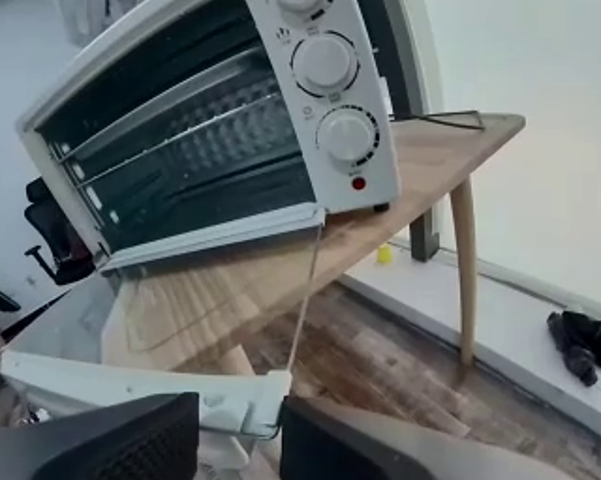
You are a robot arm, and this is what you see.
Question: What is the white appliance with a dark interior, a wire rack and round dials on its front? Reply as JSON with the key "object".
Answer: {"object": "toaster oven"}

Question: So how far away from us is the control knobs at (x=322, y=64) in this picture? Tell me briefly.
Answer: Maybe 19.8 cm.

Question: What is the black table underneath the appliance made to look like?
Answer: The table isn't black; it's light wood.

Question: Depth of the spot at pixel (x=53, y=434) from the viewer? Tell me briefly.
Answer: Maybe 4.6 cm.

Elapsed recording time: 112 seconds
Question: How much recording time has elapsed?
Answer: The elapsed recording time is 112 seconds.

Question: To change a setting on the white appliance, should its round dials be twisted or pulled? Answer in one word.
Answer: Twisted

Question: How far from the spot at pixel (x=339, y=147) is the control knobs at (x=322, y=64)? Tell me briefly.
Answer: About 6.6 cm, straight-line.

